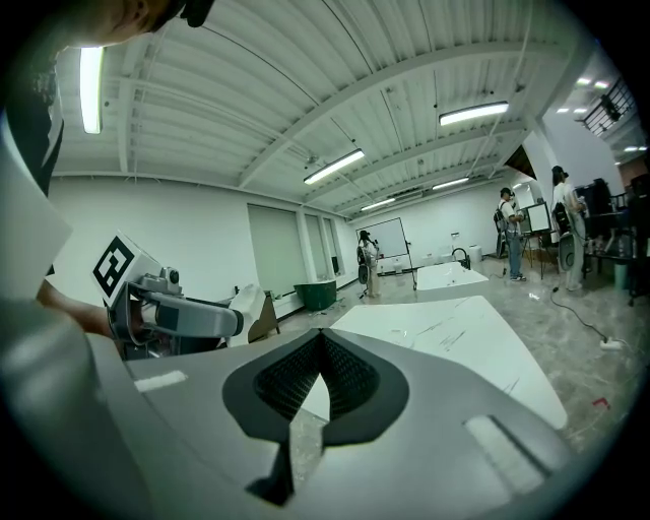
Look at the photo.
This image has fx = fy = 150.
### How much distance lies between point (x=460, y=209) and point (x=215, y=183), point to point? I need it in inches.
Roughly 260.3 in

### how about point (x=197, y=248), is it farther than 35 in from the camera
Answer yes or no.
Yes

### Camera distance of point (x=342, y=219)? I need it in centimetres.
Roughly 542.3 cm

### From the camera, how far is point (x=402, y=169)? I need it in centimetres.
Roughly 347.9 cm

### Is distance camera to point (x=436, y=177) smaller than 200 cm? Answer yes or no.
No

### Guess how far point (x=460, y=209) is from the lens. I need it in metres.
Roughly 3.946 m

